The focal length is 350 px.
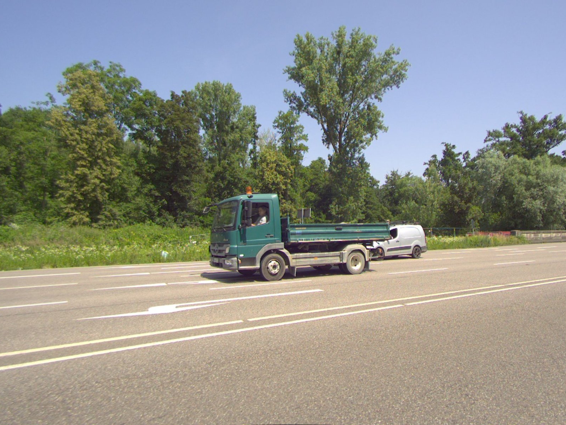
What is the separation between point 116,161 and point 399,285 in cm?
2821

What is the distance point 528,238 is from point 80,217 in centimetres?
4340

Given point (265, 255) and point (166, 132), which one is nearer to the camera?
point (265, 255)

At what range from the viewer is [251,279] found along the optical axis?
402 inches

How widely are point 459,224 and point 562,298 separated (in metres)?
39.4

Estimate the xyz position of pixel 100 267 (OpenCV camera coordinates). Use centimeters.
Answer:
(-766, 223, 1493)

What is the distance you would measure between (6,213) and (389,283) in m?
32.0

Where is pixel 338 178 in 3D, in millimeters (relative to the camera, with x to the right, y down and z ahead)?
(9444, -5489, 58737)

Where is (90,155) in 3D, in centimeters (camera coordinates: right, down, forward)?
(-1571, -448, 2910)

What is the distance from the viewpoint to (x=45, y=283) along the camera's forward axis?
999 cm

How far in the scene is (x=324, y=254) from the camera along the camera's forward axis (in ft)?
36.0

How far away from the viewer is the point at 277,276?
34.8 feet

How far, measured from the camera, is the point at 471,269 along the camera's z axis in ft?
37.3

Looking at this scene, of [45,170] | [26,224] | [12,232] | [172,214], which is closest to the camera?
[12,232]

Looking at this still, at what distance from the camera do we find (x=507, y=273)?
10.1 m

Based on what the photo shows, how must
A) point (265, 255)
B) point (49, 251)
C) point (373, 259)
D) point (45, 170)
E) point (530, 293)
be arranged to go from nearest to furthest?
point (530, 293) < point (265, 255) < point (373, 259) < point (49, 251) < point (45, 170)

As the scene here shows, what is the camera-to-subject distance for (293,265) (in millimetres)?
10468

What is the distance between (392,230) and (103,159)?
88.2ft

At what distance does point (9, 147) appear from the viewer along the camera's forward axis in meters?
32.3

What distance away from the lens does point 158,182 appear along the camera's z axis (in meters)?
34.7

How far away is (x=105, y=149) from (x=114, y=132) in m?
1.69

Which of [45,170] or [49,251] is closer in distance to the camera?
[49,251]

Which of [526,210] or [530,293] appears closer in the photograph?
[530,293]
